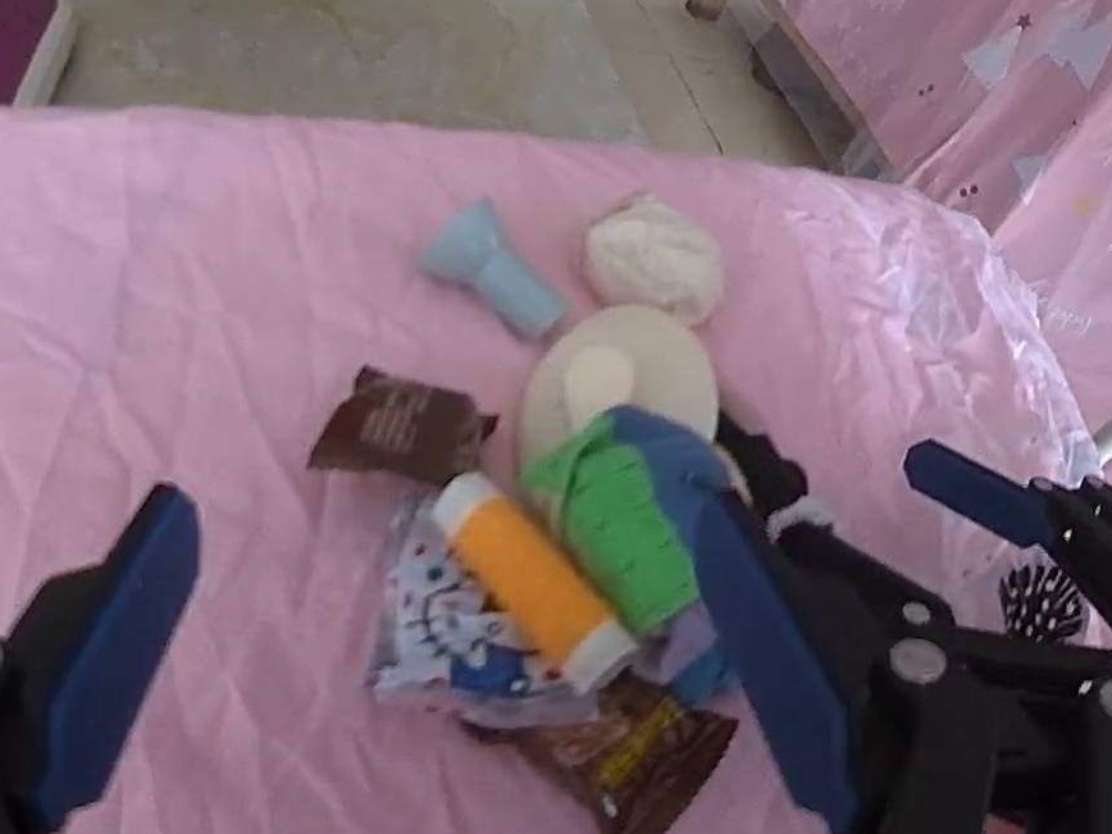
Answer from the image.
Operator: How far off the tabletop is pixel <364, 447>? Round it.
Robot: Relative to the tabletop, the height of pixel <364, 447> is 0.02 meters.
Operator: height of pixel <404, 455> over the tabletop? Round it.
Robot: Pixel <404, 455> is 0.02 meters above the tabletop.
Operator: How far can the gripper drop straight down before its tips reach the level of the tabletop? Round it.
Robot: To bring its tips level with the tabletop, the hand must descend 0.08 meters.
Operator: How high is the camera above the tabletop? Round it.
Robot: The lens's height over the tabletop is 0.20 meters.
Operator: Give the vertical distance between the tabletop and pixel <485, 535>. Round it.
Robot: Pixel <485, 535> is 0.04 meters above the tabletop.
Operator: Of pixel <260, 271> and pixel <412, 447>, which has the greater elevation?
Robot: Of pixel <260, 271> and pixel <412, 447>, pixel <412, 447> is higher.
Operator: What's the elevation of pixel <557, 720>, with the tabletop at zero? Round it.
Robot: Measured up from the tabletop, pixel <557, 720> is at 0.02 meters.
